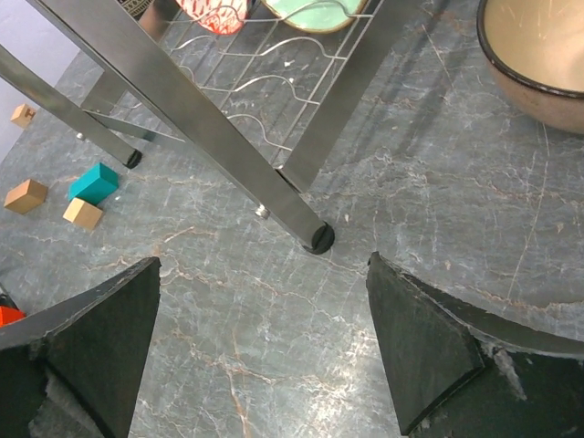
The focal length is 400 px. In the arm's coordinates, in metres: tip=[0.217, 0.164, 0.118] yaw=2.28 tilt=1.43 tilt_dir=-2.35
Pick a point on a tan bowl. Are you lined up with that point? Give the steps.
Tan bowl: at (568, 49)
Going straight down, the gripper lands at: (358, 330)
Offset right in the picture ≈ 0.148 m
Offset up in the picture ≈ 0.138 m
Picture right, in the arm's axes = (cos(yaw), sin(yaw)) = (cos(2.28), sin(2.28)) = (-0.651, 0.759)
Picture up, in the arm's axes = (-sin(yaw), cos(yaw)) = (-0.759, -0.651)
Move = offset right * picture right + offset up * picture up = 0.148 * (-0.651, 0.759) + 0.138 * (-0.759, -0.651) = (-0.201, 0.022) m
New position = tip + move = (0.217, 0.164) + (-0.201, 0.022) = (0.016, 0.186) m
Distance to move = sqrt((-0.201)^2 + 0.022^2) = 0.202 m
Lined up (within 0.02 m)? 0.202 >= 0.02, so no
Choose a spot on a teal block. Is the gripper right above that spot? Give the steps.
Teal block: at (93, 187)
Going straight down, the gripper lands at: (358, 330)
Offset right in the picture ≈ -0.267 m
Offset up in the picture ≈ 0.182 m
Picture right, in the arm's axes = (cos(yaw), sin(yaw)) = (cos(2.28), sin(2.28)) = (-0.651, 0.759)
Picture up, in the arm's axes = (-sin(yaw), cos(yaw)) = (-0.759, -0.651)
Move = offset right * picture right + offset up * picture up = -0.267 * (-0.651, 0.759) + 0.182 * (-0.759, -0.651) = (0.036, -0.321) m
New position = tip + move = (0.217, 0.164) + (0.036, -0.321) = (0.253, -0.157) m
Distance to move = sqrt(0.036^2 + (-0.321)^2) = 0.323 m
Lined up (within 0.02 m)? 0.323 >= 0.02, so no
